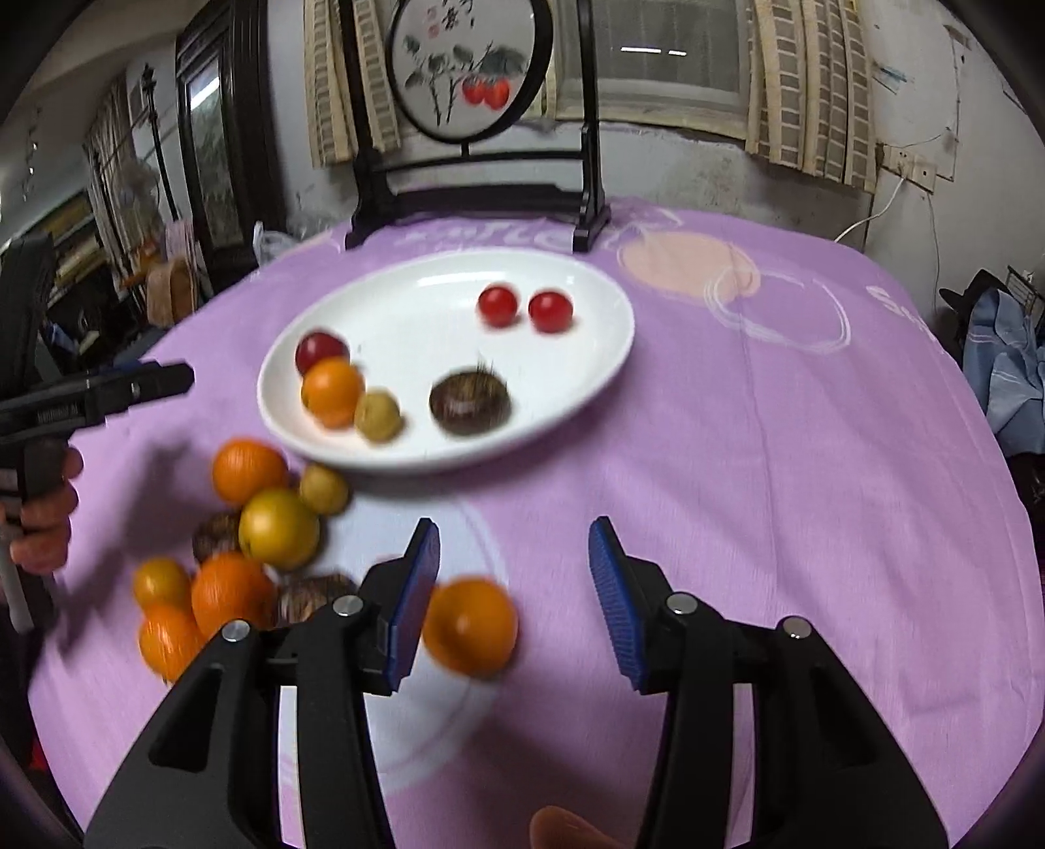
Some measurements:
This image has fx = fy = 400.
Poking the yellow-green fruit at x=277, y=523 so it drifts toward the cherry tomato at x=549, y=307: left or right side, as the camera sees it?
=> Left.
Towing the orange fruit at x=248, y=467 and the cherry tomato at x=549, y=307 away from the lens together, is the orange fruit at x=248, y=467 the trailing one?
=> Yes.
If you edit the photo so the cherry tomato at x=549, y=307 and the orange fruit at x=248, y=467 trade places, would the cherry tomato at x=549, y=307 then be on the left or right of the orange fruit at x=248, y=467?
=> Left.
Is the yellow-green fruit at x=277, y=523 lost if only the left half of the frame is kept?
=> No.
